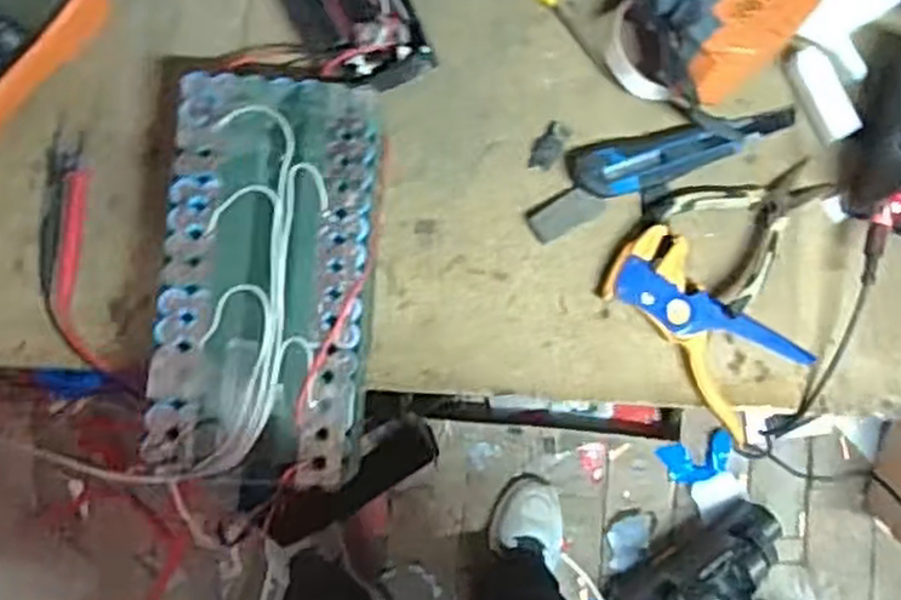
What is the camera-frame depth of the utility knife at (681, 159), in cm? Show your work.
Edges: (567, 169), (795, 121)
Actual size across the view ≈ 18.4 cm
Apparent size = sqrt((795 - 567)^2 + (169 - 121)^2) = 233 px
Focal length ≈ 850 px
Depth = focal length * actual size / apparent size = 850 * 18.4 / 233 = 67.1 cm
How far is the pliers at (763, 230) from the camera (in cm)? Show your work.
Edges: (716, 297), (834, 184)
Actual size across the view ≈ 12.9 cm
Apparent size = sqrt((834 - 716)^2 + (297 - 184)^2) = 163 px
Depth = focal length * actual size / apparent size = 850 * 12.9 / 163 = 67.3 cm
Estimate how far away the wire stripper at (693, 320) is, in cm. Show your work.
Edges: (650, 225), (808, 368)
Actual size across the view ≈ 16.5 cm
Apparent size = sqrt((808 - 650)^2 + (368 - 225)^2) = 213 px
Depth = focal length * actual size / apparent size = 850 * 16.5 / 213 = 65.8 cm
